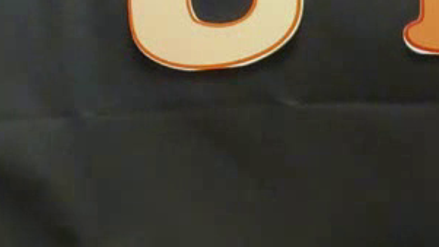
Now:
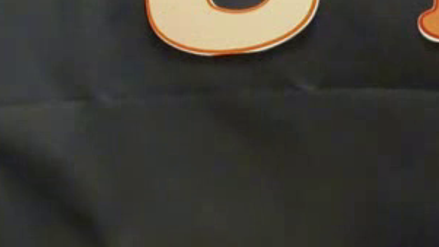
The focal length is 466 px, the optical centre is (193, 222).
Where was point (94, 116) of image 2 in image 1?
[77, 131]
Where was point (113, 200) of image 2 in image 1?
[96, 217]
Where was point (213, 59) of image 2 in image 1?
[196, 74]
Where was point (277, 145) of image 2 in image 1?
[260, 161]
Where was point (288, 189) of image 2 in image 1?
[271, 205]
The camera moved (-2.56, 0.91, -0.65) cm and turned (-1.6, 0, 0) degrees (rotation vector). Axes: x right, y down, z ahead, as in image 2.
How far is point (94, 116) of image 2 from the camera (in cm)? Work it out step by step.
Same point in image 1: (77, 131)
Lens distortion: too large to triangulate
Depth by eye ≈ 72.4 cm
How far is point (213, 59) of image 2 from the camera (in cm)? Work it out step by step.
Same point in image 1: (196, 74)
Lens distortion: too large to triangulate
Depth by eye ≈ 65.8 cm
